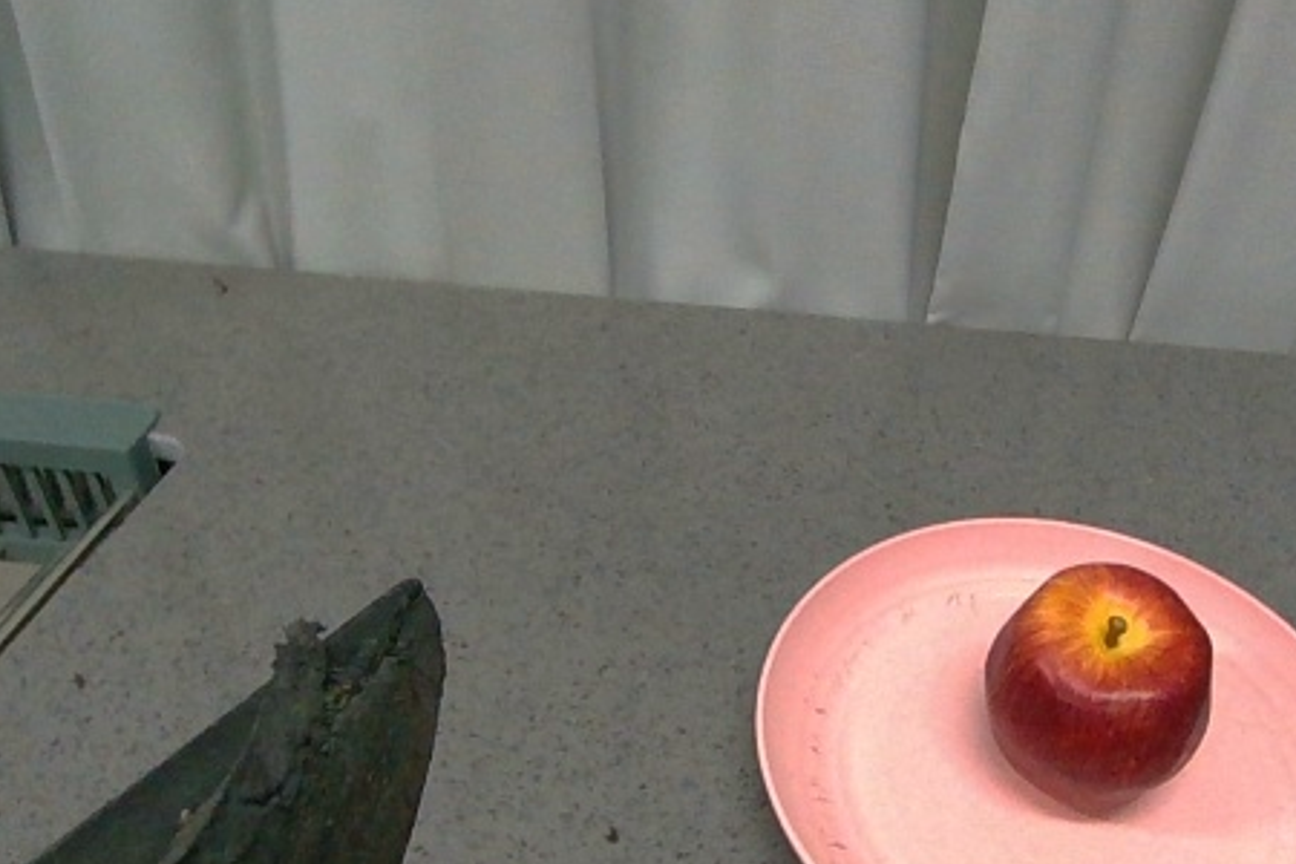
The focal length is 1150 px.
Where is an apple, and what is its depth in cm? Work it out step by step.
Position in the image: (1101, 663)
Edge pixels: (1016, 771), (1185, 602)
Size in the image = √((1185 − 1016)² + (771 − 602)²) = 239 px
Actual size ≈ 8.3 cm
Depth = focal length × actual size ÷ size in the image = 1150 × 8.3 ÷ 239 = 39.9 cm
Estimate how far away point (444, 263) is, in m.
0.742
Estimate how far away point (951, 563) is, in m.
0.502
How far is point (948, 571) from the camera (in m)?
0.500
